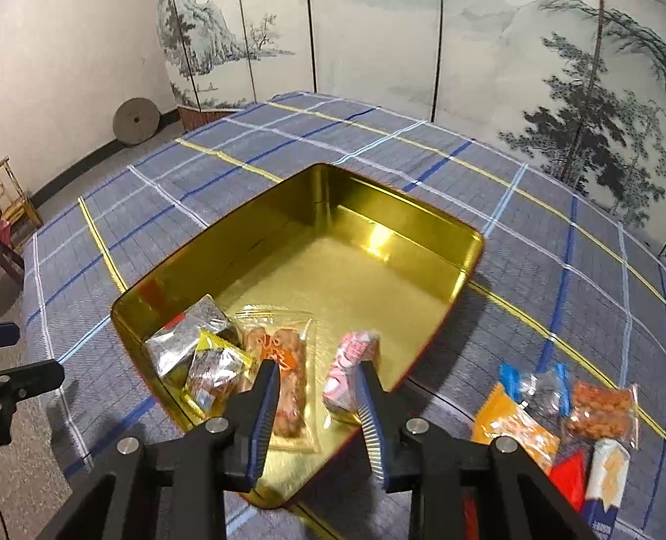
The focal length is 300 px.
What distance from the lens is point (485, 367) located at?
19.0cm

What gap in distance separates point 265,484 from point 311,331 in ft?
0.37

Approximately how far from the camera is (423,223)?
0.816ft

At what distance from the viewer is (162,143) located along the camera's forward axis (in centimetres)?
211.8

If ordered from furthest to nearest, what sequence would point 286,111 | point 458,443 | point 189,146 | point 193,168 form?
point 286,111 → point 189,146 → point 193,168 → point 458,443

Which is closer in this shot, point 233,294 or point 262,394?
point 262,394

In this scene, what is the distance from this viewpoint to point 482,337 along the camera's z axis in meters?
0.21

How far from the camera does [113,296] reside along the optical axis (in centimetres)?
23.7

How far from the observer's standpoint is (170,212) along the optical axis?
1.054ft

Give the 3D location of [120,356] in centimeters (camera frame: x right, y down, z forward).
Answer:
(-17.2, 6.8, 19.2)

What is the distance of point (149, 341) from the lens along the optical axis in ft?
0.57

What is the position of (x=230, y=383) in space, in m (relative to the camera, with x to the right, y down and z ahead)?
(-0.059, 0.065, 0.158)

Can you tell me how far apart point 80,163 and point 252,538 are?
10.232ft

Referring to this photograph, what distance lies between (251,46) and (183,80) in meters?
0.74

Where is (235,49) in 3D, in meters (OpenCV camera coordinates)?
(-0.479, -1.160, 1.195)

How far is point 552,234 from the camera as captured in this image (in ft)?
0.97

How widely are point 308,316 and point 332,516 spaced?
138mm

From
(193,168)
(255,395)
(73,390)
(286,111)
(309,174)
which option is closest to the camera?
(255,395)

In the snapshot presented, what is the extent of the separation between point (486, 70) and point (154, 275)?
39.18 inches

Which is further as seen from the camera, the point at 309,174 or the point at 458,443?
the point at 309,174

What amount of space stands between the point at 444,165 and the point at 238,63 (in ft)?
4.72

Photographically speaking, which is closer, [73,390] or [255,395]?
[255,395]

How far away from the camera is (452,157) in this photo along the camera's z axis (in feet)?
1.34
